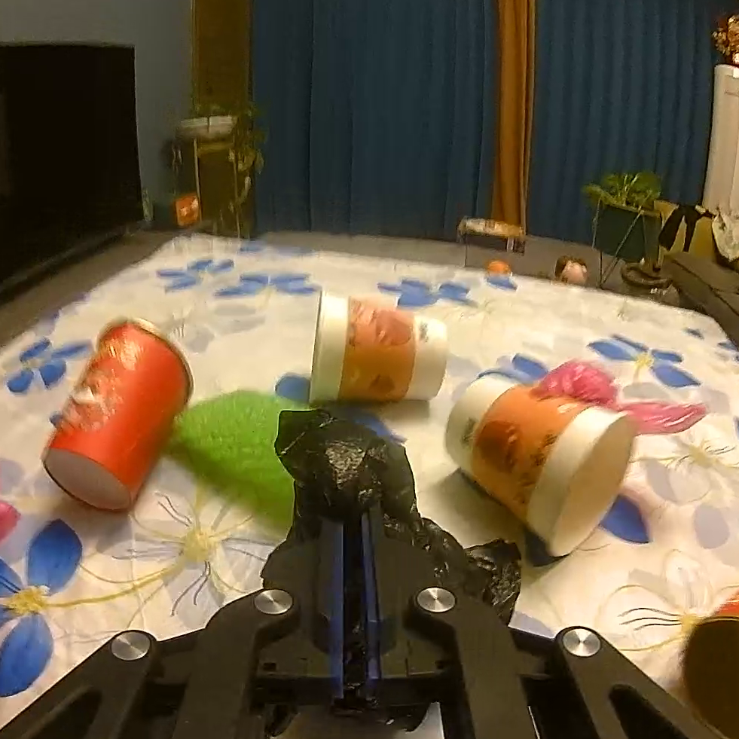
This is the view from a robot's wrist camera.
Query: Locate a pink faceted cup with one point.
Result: No pink faceted cup in view, so I can't say.
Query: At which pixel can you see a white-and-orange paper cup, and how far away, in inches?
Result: (380, 358), 10.9 inches
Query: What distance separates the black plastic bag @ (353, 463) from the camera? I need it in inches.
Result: The camera is 4.4 inches from the black plastic bag @ (353, 463).
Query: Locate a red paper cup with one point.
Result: (120, 418)
